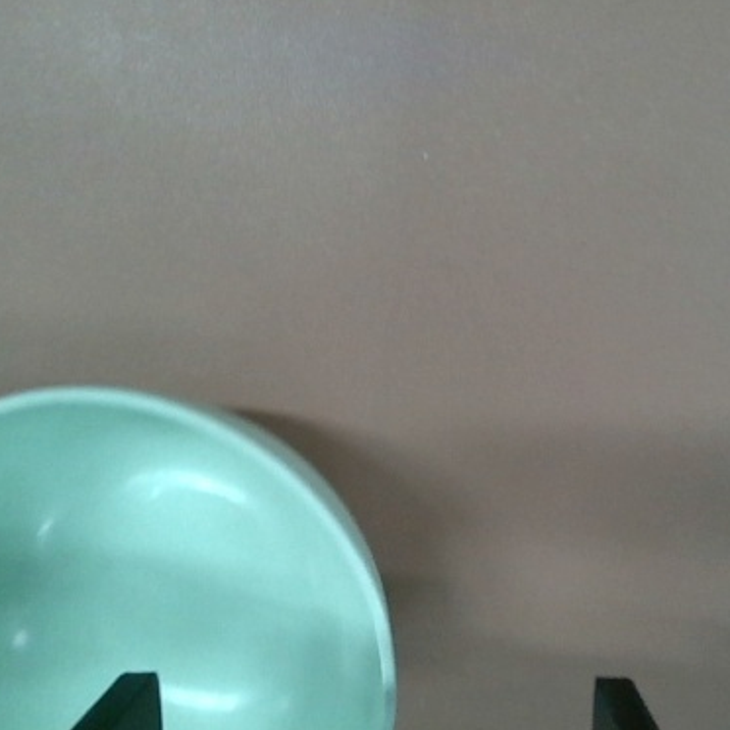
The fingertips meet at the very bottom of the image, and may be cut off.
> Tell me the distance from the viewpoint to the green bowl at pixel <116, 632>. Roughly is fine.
23 centimetres
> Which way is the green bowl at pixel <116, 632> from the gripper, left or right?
left
